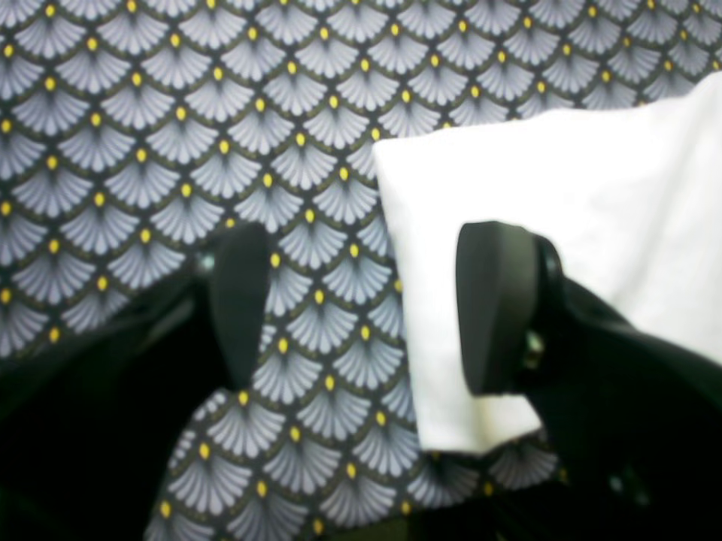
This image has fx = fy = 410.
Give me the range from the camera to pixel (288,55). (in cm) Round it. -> 21 cm
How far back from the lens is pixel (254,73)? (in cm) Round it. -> 21 cm
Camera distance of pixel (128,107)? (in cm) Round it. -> 20 cm
